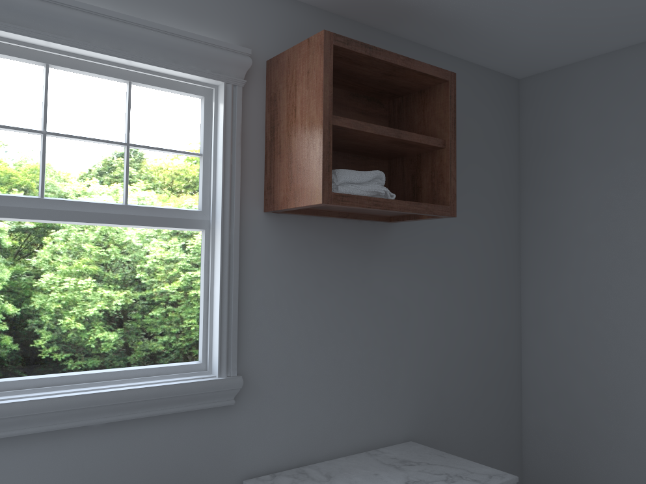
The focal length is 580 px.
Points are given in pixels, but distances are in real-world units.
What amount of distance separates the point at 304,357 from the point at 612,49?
6.60 feet

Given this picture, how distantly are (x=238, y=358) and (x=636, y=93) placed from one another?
2118mm

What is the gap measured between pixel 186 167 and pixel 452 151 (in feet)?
43.1

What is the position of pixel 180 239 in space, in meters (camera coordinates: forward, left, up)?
(14.13, 3.49, 0.06)

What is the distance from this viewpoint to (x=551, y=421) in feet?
9.44

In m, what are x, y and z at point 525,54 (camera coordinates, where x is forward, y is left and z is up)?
(2.76, -0.97, 0.90)

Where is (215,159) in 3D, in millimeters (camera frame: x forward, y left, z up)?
(2033, 378, 291)

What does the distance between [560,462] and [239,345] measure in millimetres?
1815

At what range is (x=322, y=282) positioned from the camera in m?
2.26

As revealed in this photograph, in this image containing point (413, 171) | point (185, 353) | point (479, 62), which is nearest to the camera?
point (413, 171)

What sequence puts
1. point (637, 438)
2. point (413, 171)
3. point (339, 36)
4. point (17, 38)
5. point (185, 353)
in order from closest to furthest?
point (17, 38), point (339, 36), point (413, 171), point (637, 438), point (185, 353)

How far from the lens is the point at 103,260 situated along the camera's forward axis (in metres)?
13.4

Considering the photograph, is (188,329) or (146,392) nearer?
(146,392)

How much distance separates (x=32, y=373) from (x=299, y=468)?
12.0 metres

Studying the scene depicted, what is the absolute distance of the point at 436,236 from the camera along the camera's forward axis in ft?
8.76

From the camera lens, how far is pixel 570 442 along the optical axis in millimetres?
2798

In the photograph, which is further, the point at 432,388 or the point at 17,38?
the point at 432,388

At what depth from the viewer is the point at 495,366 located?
2895 millimetres

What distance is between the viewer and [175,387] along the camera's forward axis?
184cm

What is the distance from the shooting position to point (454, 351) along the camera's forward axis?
8.91 feet

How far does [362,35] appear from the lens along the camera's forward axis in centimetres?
244

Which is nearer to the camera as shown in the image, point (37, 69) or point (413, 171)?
point (413, 171)

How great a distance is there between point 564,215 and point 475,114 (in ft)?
2.21
